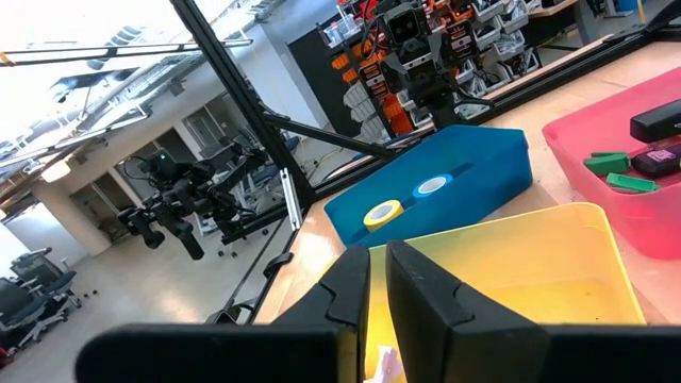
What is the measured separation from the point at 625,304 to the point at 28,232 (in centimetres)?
531.9

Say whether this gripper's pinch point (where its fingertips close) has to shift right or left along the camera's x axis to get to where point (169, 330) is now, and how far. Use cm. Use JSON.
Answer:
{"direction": "left", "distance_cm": 2.8}

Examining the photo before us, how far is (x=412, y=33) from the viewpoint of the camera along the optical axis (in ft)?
1.726

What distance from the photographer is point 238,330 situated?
0.034 m

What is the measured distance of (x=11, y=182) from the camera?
392.9 cm

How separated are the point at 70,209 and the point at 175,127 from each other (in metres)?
1.585

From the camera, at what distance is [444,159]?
1.903ft

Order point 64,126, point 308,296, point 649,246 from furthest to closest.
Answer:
point 64,126
point 649,246
point 308,296

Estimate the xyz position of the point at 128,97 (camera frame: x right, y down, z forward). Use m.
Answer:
(-2.619, -1.183, 4.191)

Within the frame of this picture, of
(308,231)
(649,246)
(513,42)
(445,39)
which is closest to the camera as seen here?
(649,246)

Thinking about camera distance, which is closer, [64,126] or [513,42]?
[513,42]

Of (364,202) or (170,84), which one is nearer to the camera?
(364,202)

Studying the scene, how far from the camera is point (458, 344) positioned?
0.178ft

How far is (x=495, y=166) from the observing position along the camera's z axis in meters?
0.409

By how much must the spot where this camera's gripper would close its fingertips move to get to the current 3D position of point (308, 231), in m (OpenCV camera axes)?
(-0.074, 0.051, 0.530)

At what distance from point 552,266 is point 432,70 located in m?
0.365

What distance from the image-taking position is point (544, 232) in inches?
10.91

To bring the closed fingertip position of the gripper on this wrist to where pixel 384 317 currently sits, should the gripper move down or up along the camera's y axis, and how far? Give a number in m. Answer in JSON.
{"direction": "down", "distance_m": 0.102}

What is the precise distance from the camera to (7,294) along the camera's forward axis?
3.314 m

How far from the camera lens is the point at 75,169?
415.7 centimetres

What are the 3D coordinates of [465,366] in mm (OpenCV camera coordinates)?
(19, 26, 52)

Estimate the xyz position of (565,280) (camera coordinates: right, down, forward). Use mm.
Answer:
(175, 68, 269)

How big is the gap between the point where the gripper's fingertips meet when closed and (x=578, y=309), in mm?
215

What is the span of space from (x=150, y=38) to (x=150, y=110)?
845 mm

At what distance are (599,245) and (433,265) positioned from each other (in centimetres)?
23.5

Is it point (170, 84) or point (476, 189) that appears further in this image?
point (170, 84)

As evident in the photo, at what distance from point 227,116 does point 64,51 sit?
1.682 m
